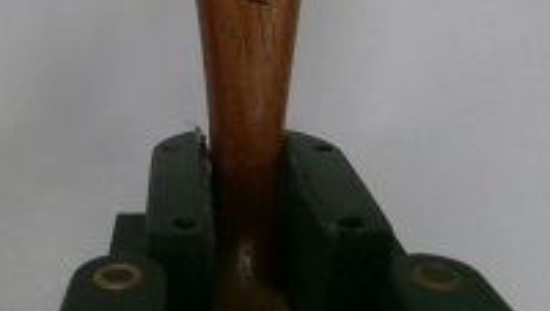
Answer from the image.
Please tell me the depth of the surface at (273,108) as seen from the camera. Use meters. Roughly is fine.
0.09 m, roughly.
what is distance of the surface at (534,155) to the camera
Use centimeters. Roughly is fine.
It's roughly 16 cm from the lens.
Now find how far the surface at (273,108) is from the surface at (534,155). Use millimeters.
Approximately 100 mm.
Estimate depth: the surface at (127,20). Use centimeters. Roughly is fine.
Approximately 15 cm.
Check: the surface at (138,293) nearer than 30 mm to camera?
No
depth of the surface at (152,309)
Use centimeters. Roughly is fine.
6 cm, roughly.
